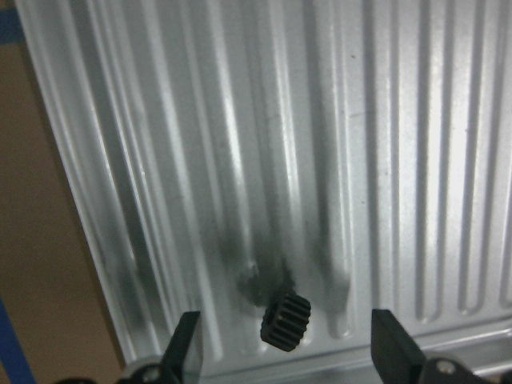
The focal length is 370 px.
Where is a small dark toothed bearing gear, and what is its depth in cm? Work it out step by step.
Pixel: (286, 316)
Opposite edges: (273, 344), (298, 296)
Apparent span = √((298 - 273)² + (344 - 296)²) = 54 px
Actual span ≈ 2.2 cm
Distance = focal length × actual span / apparent span = 370 × 2.2 / 54 = 15.1 cm
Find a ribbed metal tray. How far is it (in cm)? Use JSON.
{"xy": [251, 144], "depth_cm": 13.5}
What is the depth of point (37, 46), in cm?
11.7
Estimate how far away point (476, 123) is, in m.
0.143
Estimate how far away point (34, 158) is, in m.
0.129
